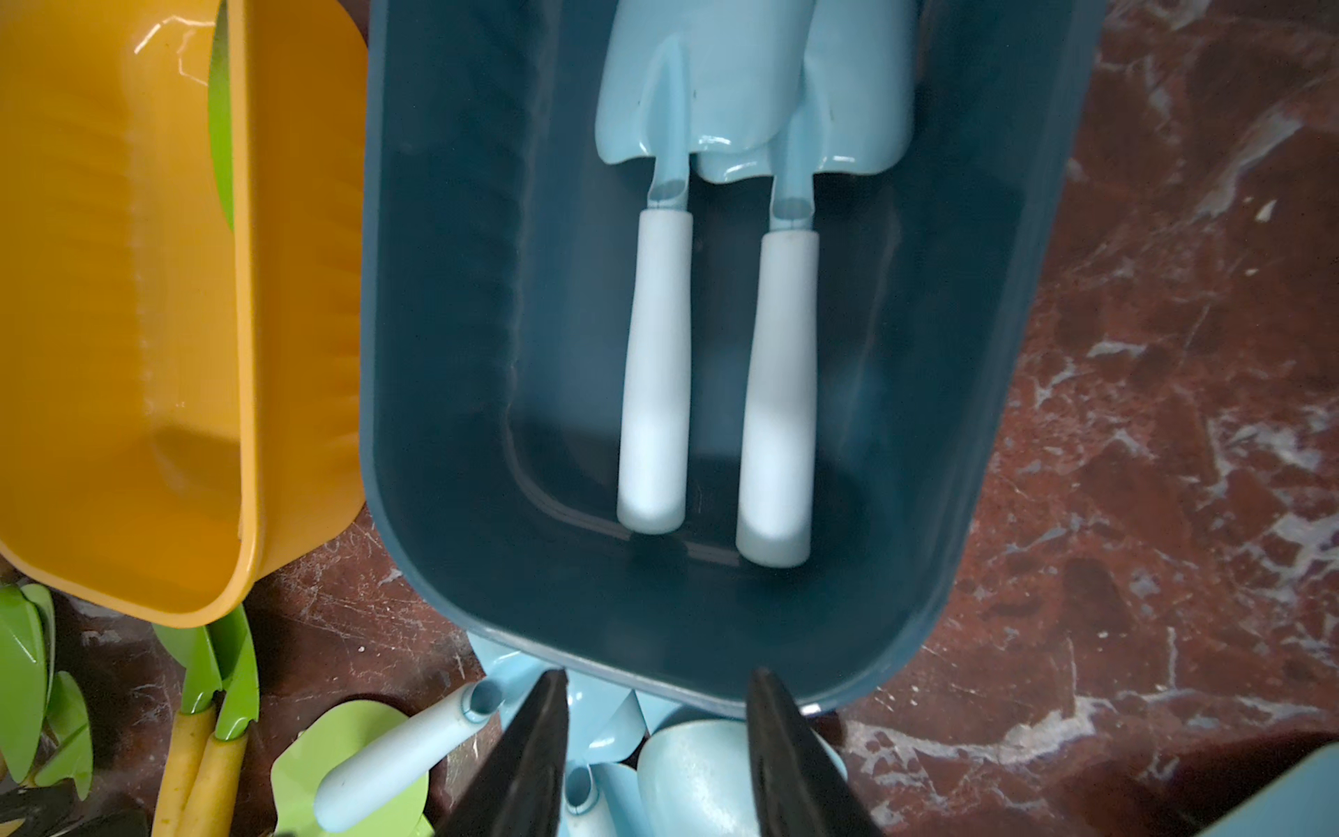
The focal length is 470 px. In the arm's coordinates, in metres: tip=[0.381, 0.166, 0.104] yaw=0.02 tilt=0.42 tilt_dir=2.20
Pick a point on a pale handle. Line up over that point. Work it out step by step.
Pale handle: at (769, 533)
Spot straight below the gripper: (718, 530)
Error right in the image ≈ 0.019 m
Error up in the image ≈ 0.008 m
Image right, in the arm's axes = (cos(yaw), sin(yaw)) = (cos(0.02), sin(0.02)) = (1.000, 0.020)
Image up, in the arm's axes = (-sin(yaw), cos(yaw)) = (-0.020, 1.000)
Move = error right · image right + error up · image up = 0.019 · (1.000, 0.020) + 0.008 · (-0.020, 1.000) = (0.019, 0.008) m
New position = tip + move = (0.381, 0.166) + (0.019, 0.008) = (0.400, 0.174) m
Length of the move = √(0.019² + 0.008²) = 0.021 m
Lined up to begin with (within 0.02 m)? 0.021 ≥ 0.02, so no
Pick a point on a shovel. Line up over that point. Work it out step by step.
Shovel: at (848, 129)
Spot straight below the gripper: (718, 530)
Error right in the image ≈ 0.037 m
Error up in the image ≈ 0.124 m
Image right, in the arm's axes = (cos(yaw), sin(yaw)) = (cos(0.02), sin(0.02)) = (1.000, 0.020)
Image up, in the arm's axes = (-sin(yaw), cos(yaw)) = (-0.020, 1.000)
Move = error right · image right + error up · image up = 0.037 · (1.000, 0.020) + 0.124 · (-0.020, 1.000) = (0.035, 0.125) m
New position = tip + move = (0.381, 0.166) + (0.035, 0.125) = (0.416, 0.291) m
Length of the move = √(0.035² + 0.125²) = 0.130 m
Lined up to begin with (within 0.02 m)? 0.130 ≥ 0.02, so no
